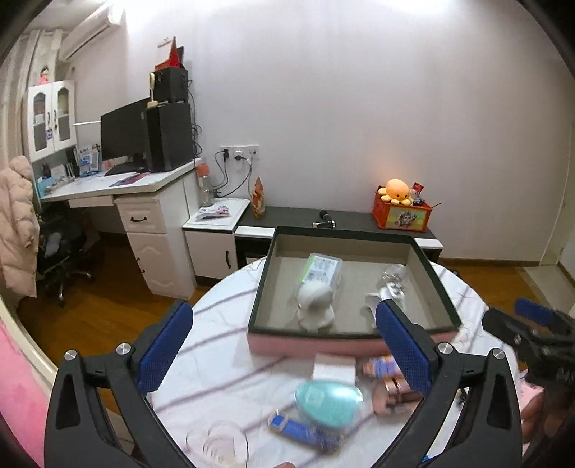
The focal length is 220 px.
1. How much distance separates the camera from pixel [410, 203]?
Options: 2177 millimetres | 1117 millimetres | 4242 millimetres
1117 millimetres
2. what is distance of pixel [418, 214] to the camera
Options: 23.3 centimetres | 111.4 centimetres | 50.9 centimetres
111.4 centimetres
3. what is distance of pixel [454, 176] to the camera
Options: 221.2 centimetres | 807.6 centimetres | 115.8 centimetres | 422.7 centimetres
115.8 centimetres
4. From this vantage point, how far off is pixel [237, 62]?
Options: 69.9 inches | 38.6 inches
38.6 inches
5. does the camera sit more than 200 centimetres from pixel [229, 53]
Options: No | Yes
No
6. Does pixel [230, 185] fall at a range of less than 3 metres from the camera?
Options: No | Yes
Yes
